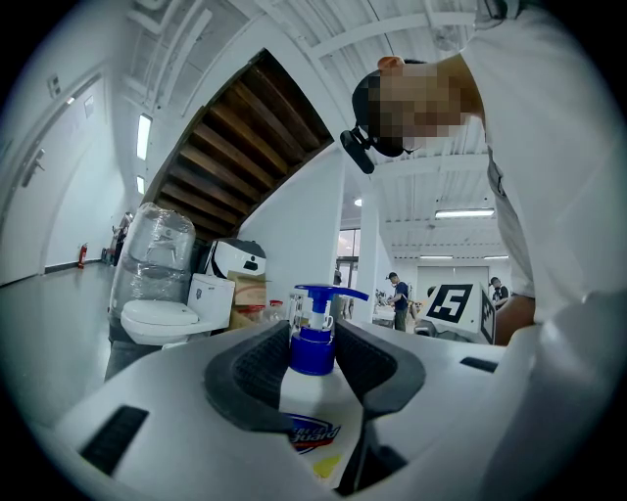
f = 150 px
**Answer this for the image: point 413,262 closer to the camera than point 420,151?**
no

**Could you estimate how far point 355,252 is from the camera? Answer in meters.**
About 4.7m.

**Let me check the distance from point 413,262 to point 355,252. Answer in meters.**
Approximately 2.0m.

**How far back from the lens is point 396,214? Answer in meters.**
Close to 3.0m.

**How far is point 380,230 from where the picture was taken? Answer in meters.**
That's 3.5m.

